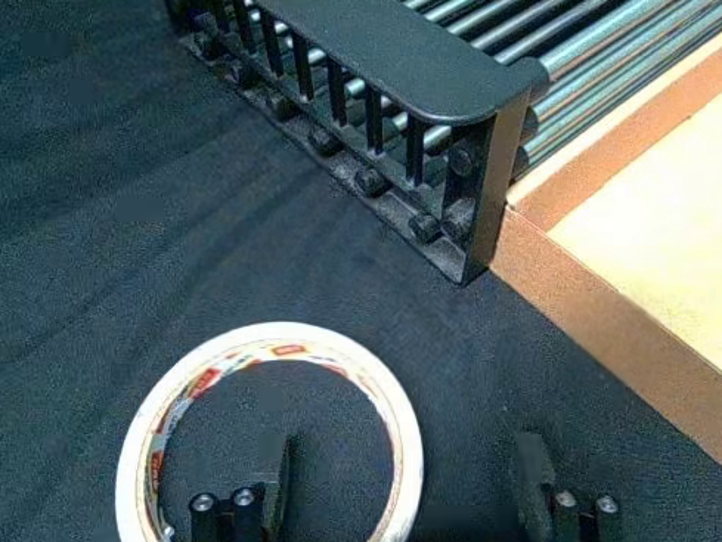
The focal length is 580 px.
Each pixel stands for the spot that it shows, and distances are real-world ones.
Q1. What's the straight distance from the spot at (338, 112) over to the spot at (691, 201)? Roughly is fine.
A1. 6in

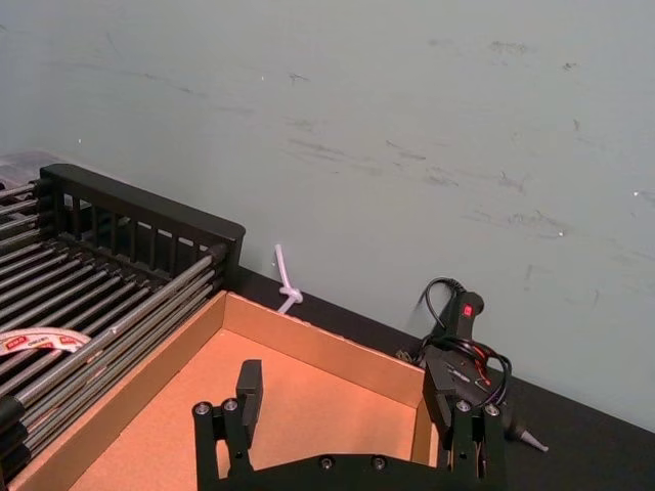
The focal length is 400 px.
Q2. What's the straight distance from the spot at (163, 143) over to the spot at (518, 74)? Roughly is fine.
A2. 15in

